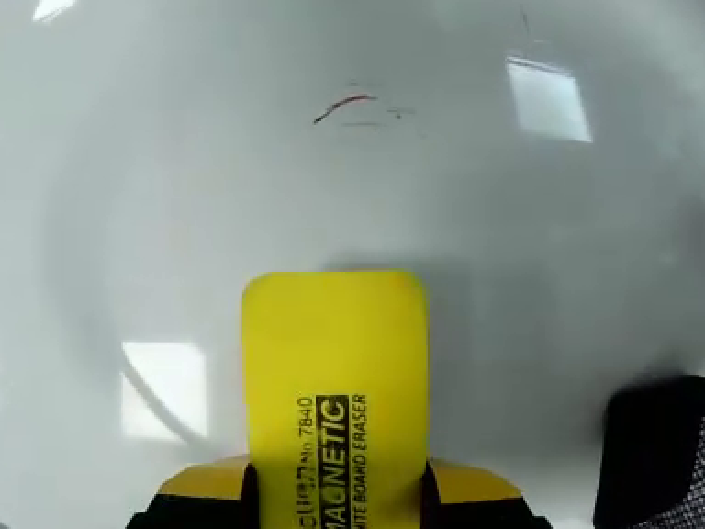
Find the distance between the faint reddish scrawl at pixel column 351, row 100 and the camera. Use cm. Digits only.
15.4
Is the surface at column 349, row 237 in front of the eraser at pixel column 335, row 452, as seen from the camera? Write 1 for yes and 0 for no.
0
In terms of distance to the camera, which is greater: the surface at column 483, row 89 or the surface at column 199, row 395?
surface at column 483, row 89
